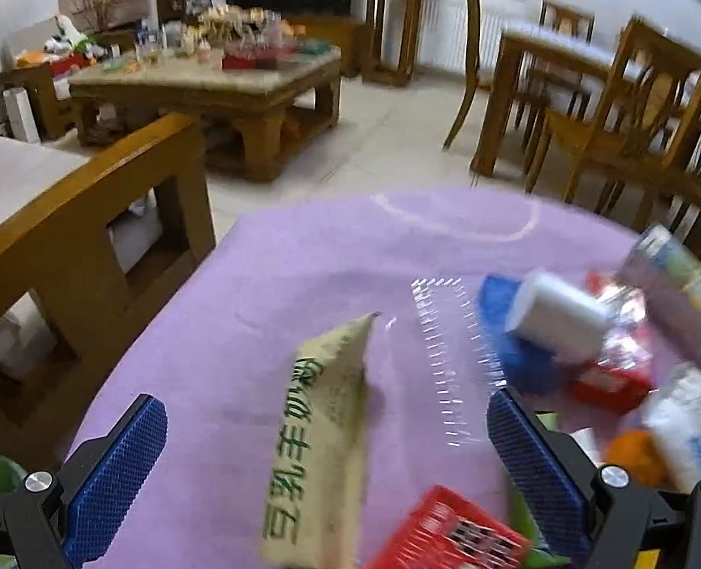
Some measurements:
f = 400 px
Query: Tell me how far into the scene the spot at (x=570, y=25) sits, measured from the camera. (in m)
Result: Depth: 2.269 metres.
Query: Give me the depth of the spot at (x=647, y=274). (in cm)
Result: Depth: 24.8 centimetres.
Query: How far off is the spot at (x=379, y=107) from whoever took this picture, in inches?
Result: 100.0 inches from the camera.
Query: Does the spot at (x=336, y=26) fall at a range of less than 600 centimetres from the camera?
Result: Yes.
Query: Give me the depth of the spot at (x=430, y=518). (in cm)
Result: 12.6 centimetres, roughly.
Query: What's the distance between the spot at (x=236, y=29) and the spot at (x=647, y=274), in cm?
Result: Looks like 218.9 centimetres.
